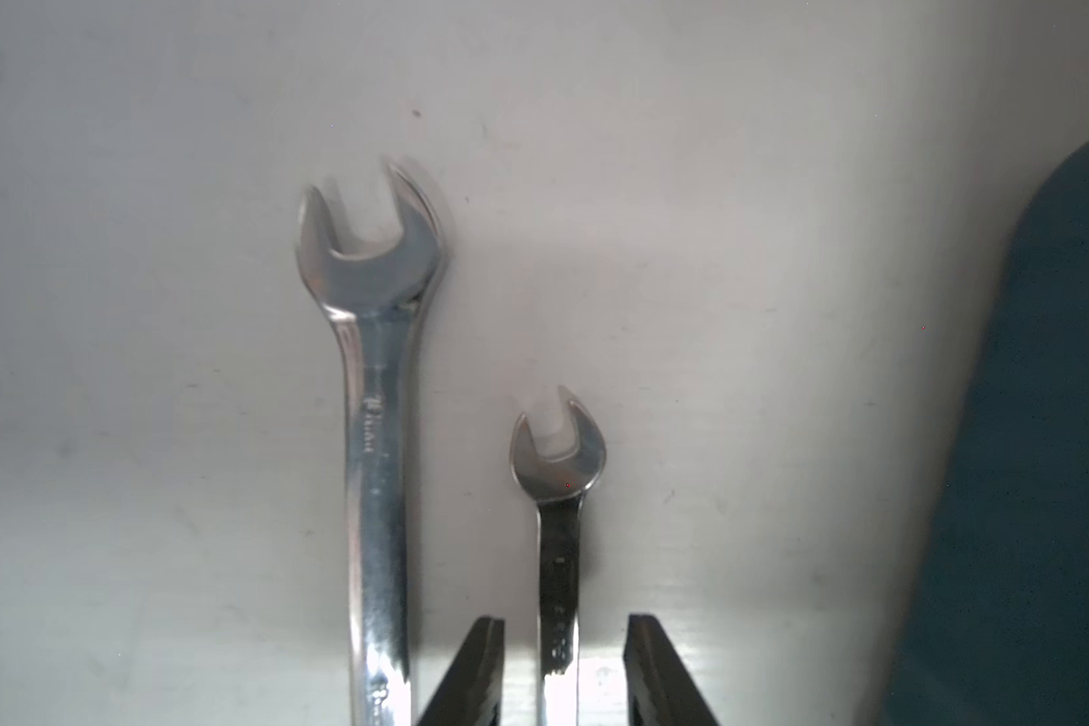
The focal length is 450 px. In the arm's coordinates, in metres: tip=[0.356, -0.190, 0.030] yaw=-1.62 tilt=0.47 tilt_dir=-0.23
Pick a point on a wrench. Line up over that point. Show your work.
Wrench: at (370, 292)
Where the gripper would land: (564, 596)
Error right in the image ≈ -0.045 m
Error up in the image ≈ 0.070 m
Image right, in the arm's axes = (cos(yaw), sin(yaw)) = (cos(-1.62), sin(-1.62)) = (-0.049, -0.999)
Image up, in the arm's axes = (-sin(yaw), cos(yaw)) = (0.999, -0.049)
Move = error right · image right + error up · image up = -0.045 · (-0.049, -0.999) + 0.070 · (0.999, -0.049) = (0.072, 0.042) m
Goal = tip + move = (0.356, -0.190) + (0.072, 0.042) = (0.428, -0.148) m
Distance to move = √(0.072² + 0.042²) = 0.083 m
Lined up before moving (within 0.02 m)? 0.083 ≥ 0.02, so no
